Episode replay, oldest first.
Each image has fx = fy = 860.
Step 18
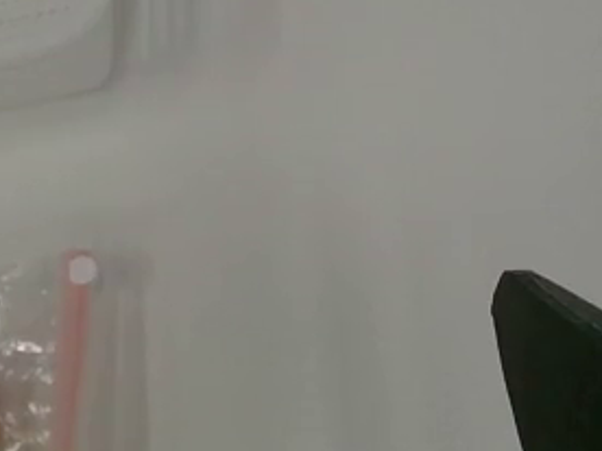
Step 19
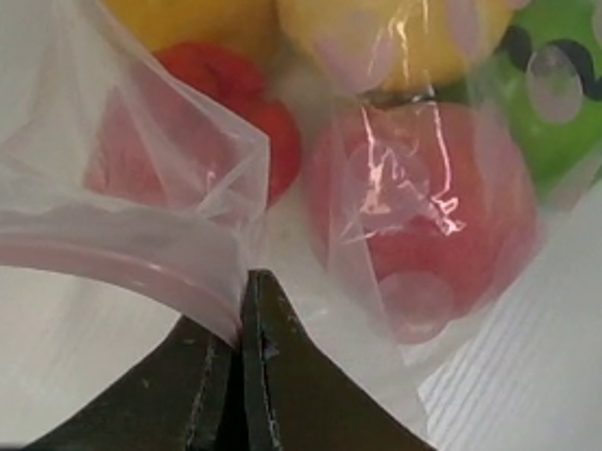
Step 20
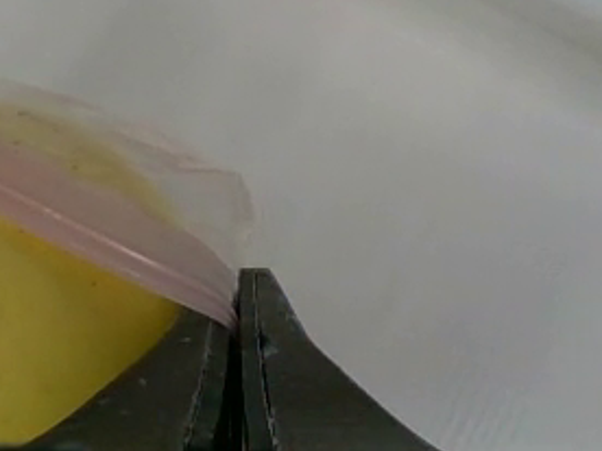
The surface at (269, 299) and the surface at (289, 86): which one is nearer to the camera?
The surface at (269, 299).

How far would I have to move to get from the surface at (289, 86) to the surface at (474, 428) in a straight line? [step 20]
18.0 cm.

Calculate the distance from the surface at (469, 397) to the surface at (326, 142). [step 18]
16.0 cm.

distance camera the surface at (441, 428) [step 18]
42.2 cm.

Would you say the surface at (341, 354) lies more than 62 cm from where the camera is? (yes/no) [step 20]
No.

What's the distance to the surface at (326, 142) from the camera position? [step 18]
48.8 cm.

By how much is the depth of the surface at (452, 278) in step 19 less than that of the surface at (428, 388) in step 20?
11.0 cm.

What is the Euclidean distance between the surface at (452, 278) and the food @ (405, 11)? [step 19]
8.8 cm.

